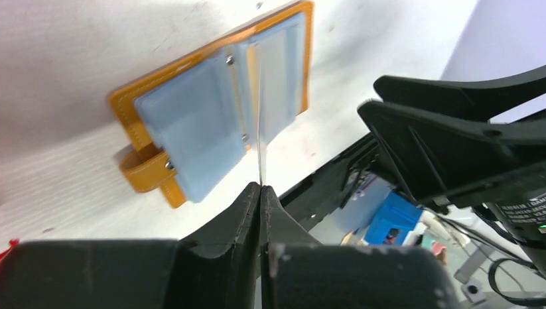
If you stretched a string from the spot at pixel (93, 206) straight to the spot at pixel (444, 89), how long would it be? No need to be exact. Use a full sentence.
The vector from the spot at pixel (93, 206) to the spot at pixel (444, 89) has a length of 26 centimetres.
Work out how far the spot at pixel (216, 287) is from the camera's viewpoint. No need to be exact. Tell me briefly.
The spot at pixel (216, 287) sits 5 centimetres from the camera.
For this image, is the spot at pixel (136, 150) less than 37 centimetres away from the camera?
Yep
